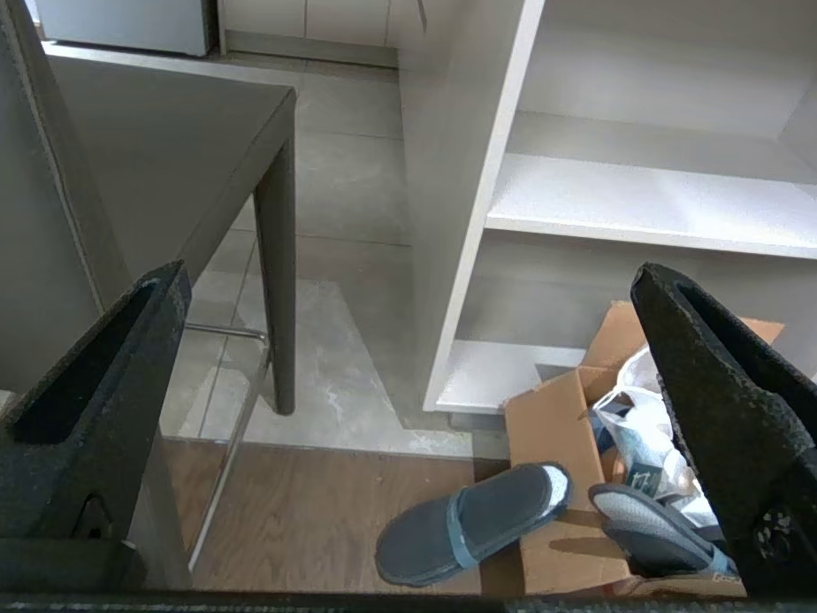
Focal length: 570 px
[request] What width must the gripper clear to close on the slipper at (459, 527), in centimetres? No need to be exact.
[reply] 9 centimetres
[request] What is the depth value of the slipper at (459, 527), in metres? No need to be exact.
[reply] 0.70 metres
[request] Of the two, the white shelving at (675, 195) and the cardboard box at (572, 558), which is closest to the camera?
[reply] The cardboard box
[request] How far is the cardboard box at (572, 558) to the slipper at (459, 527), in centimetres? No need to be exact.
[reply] 14 centimetres
